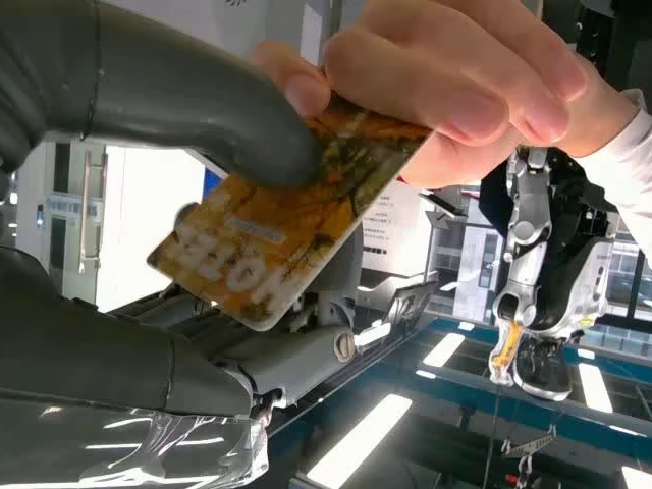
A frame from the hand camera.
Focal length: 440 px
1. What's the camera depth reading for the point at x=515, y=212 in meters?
1.67
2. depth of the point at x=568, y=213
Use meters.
1.70
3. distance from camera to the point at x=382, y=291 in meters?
8.05
